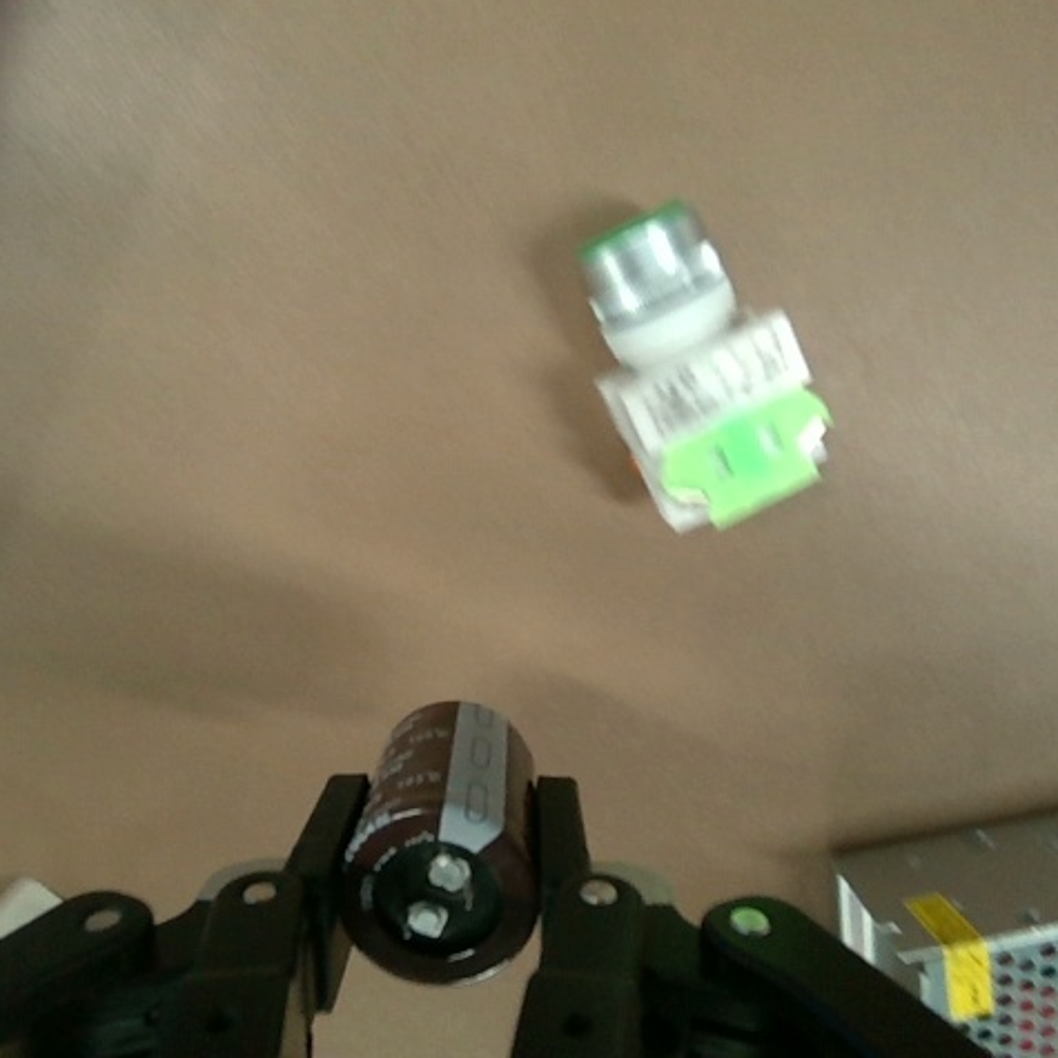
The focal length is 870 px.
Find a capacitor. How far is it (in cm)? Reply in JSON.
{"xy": [439, 867], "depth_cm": 12.7}
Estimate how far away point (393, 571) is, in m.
0.20
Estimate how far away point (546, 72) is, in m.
0.18
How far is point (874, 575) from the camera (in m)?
0.21
